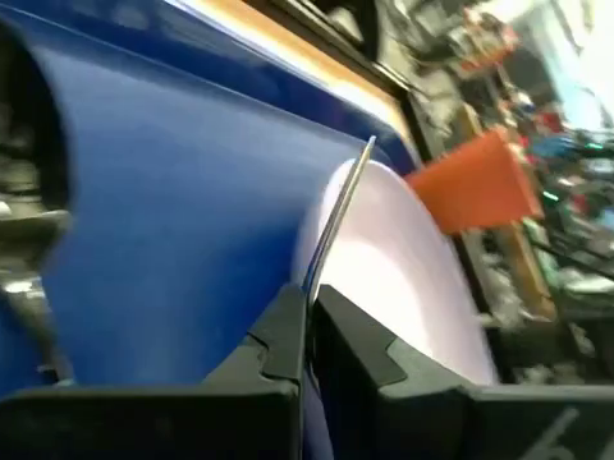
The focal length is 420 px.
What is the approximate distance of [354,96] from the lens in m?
0.412

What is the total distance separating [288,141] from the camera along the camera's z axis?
26.4cm

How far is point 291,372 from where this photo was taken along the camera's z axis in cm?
6.3

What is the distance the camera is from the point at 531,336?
513 millimetres

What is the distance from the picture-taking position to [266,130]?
24.5 cm

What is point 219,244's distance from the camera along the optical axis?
178 millimetres

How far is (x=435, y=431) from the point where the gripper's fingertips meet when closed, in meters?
0.069

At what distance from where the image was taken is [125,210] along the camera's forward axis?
0.144 m

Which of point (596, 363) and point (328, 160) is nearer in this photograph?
point (328, 160)

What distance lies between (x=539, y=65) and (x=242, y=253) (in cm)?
508.0

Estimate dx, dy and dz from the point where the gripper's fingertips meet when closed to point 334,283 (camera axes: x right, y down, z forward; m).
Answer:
(0.012, 0.009, 0.121)

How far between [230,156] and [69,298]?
0.111 metres

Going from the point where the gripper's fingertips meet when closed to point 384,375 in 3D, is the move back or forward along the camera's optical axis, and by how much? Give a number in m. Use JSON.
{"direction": "back", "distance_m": 0.047}

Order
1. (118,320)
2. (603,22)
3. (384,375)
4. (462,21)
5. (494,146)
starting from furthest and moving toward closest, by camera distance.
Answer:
(462,21) → (603,22) → (494,146) → (118,320) → (384,375)

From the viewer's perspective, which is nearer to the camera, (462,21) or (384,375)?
(384,375)

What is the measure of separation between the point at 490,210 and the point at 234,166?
199mm

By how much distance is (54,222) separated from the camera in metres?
0.116

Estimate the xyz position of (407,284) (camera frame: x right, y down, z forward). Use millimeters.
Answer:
(70, 38, 295)

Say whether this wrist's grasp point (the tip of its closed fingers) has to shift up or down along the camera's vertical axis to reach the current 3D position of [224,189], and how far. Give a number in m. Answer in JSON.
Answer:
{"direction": "up", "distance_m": 0.039}

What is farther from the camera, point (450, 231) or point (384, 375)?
point (450, 231)

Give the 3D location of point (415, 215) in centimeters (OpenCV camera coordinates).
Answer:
(7.4, -1.0, 29.2)

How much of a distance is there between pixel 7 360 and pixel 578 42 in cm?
523.5

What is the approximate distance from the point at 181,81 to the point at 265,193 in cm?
7.0

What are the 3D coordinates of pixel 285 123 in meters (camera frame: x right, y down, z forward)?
(-0.014, -0.069, 0.269)

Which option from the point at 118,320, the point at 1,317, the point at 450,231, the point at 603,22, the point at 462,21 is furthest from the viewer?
the point at 462,21

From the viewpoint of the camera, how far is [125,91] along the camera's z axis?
0.163 meters

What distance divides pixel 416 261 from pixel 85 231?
0.749 ft
